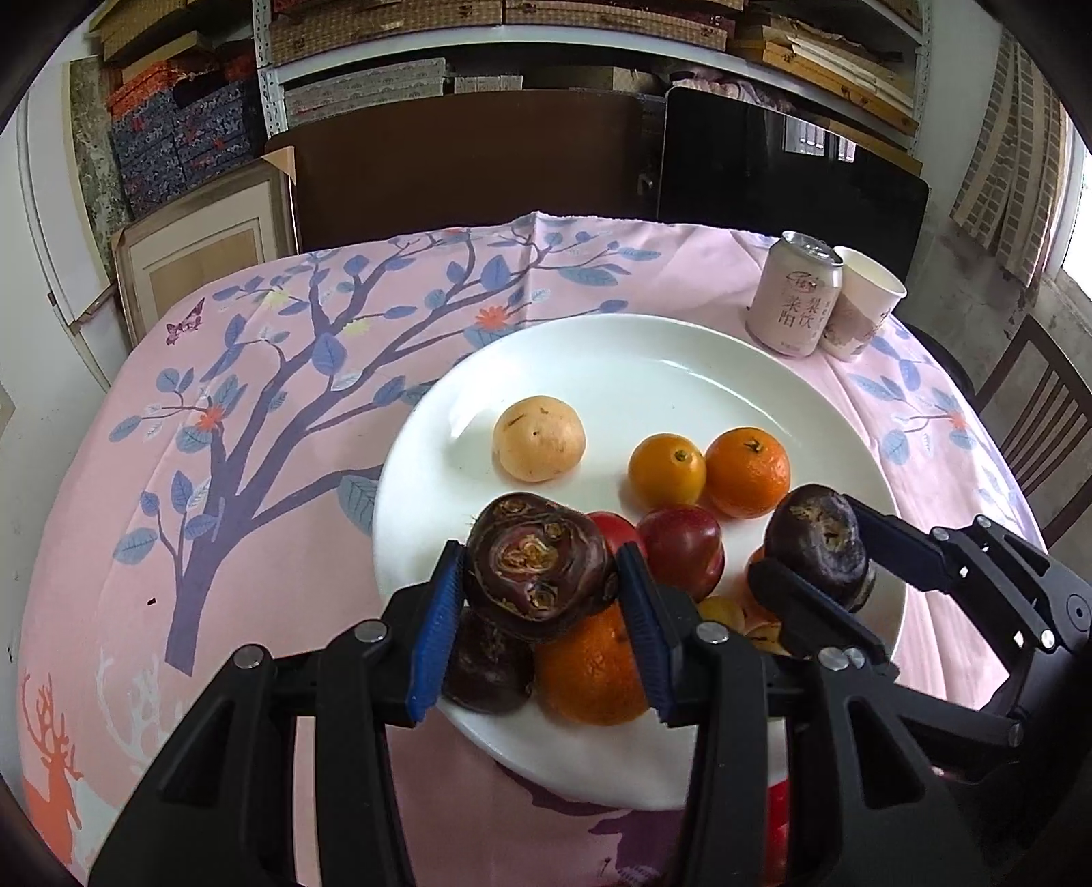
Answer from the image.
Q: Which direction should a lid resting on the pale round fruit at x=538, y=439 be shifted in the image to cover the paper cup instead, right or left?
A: Right
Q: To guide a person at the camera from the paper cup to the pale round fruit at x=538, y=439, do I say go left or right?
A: Left
